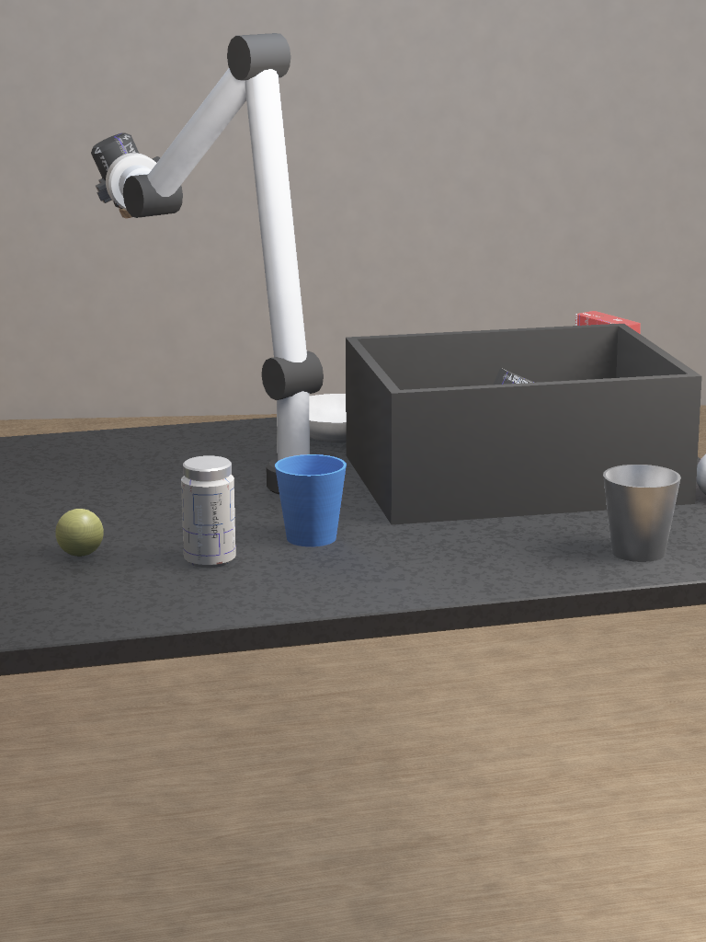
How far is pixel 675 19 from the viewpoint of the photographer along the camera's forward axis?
5.34m

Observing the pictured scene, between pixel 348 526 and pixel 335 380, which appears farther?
pixel 335 380

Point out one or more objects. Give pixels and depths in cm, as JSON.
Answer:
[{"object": "cup", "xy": [640, 510], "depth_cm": 219.1}, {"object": "jar", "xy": [208, 511], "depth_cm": 218.1}]

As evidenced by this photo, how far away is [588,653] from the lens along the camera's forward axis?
12.733 ft

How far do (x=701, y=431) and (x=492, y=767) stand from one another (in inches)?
89.06

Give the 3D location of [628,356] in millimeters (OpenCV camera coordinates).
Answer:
(381, -158, 2604)

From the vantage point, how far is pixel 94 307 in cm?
548.8

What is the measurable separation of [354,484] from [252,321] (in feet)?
10.07

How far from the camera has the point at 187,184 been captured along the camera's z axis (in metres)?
5.40

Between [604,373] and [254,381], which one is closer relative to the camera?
[604,373]

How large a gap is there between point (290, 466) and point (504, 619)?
14.11 inches

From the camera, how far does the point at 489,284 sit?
5.54 m

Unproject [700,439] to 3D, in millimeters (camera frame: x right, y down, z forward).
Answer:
(989, -90, 5349)

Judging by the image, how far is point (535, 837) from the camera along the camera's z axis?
123.64 inches

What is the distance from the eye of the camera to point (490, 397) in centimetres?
232.6

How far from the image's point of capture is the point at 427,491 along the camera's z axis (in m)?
2.35

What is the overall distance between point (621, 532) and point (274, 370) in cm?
50.9

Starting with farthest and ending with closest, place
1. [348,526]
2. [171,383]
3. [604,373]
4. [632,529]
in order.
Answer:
[171,383]
[604,373]
[348,526]
[632,529]
